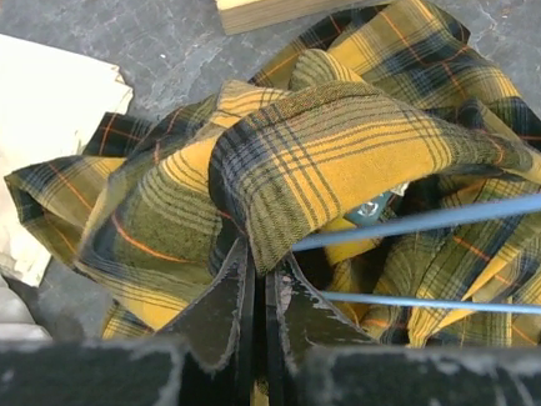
**The point at column 116, row 6 to the point at column 106, row 31, how far in m? Return JSON.**
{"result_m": 0.030}

**Depth reading at the point at column 116, row 6 in m? Return JSON.**
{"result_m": 0.502}

**Depth comparison between the point at column 411, row 282 and the point at column 43, row 73: which is farther? Return JSON.**
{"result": "point at column 43, row 73"}

**Depth estimate for the point at column 106, row 31, please. Measure in m. Return JSON.**
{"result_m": 0.499}

**Who's closer to the camera, the point at column 268, row 24 or the point at column 243, row 154? Return JSON.**
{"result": "point at column 243, row 154"}

**How far is it from the point at column 243, row 154 over to the point at column 411, row 282 in m? Return JSON.**
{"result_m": 0.177}

**How far away does the point at column 486, row 16 sit from the point where this was shot in m? Return JSON.**
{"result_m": 0.472}

